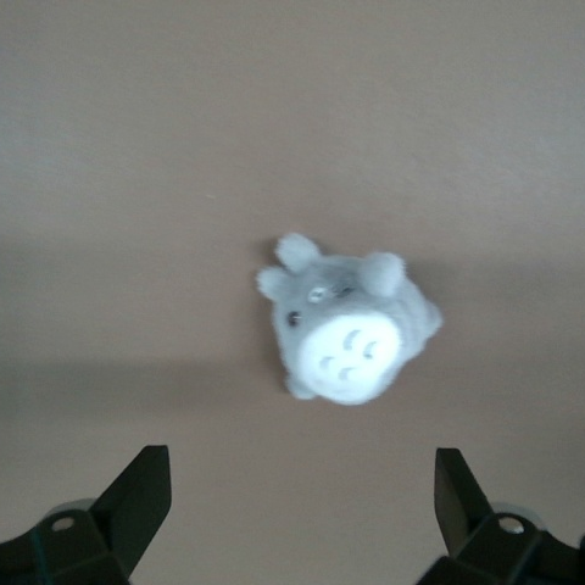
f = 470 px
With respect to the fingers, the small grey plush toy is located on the right.
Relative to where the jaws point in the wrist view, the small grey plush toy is 4.4 cm up.
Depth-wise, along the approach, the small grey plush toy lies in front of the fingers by 8.3 cm.
